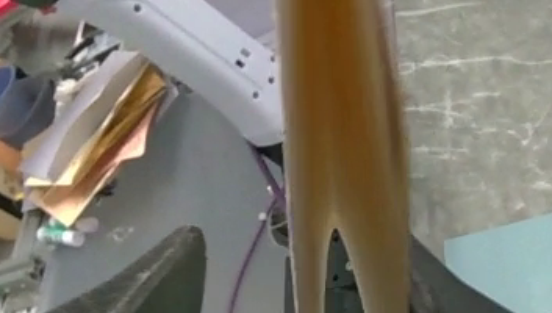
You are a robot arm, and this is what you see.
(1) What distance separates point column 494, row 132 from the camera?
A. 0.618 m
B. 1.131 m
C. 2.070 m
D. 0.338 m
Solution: A
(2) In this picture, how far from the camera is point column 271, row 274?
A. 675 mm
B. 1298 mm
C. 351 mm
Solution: A
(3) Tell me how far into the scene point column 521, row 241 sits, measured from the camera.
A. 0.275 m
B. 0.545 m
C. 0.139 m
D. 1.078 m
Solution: B
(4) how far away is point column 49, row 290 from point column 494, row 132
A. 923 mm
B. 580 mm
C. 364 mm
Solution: B
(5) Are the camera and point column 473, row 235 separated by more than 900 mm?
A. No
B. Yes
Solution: A
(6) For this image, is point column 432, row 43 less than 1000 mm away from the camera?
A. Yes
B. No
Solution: A
